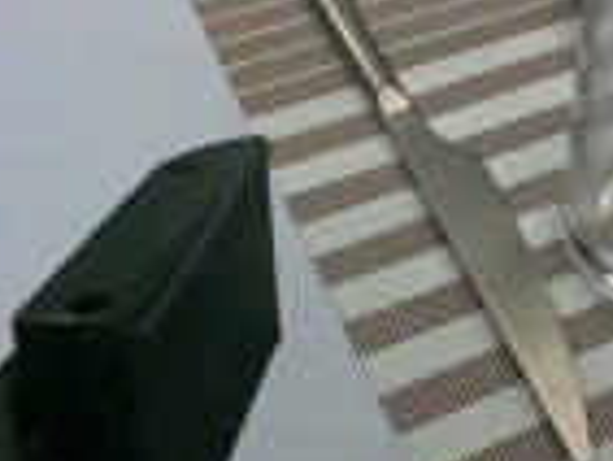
est. distance the surface at (458, 289) to the knife near (449, 189) ... 3.1 centimeters
the knife near (449, 189) distance to camera ... 26.4 centimeters
Euclidean distance the surface at (254, 110) to the surface at (458, 197) ... 7.3 centimeters
line length the surface at (306, 6) to the surface at (506, 267) ... 12.8 centimeters
camera depth of the surface at (458, 197) ... 26.1 centimeters
